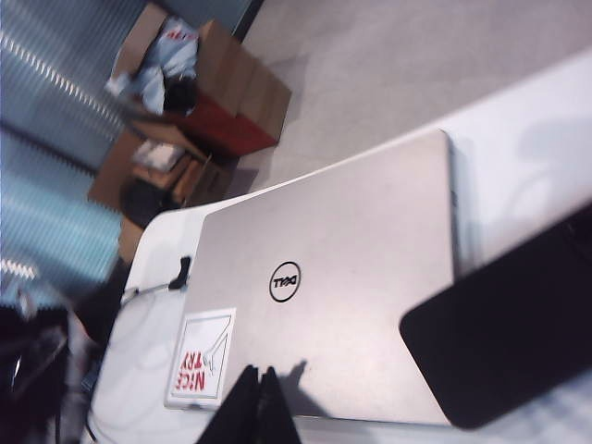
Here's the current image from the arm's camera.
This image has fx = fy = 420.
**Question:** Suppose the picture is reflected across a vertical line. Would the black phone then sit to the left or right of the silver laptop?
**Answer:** Left

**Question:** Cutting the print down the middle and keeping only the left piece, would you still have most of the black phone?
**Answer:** No

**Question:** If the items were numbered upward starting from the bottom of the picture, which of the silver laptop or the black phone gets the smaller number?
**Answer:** The black phone

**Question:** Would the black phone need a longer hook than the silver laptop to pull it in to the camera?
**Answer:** No

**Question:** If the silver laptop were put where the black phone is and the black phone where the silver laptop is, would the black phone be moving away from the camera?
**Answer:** Yes

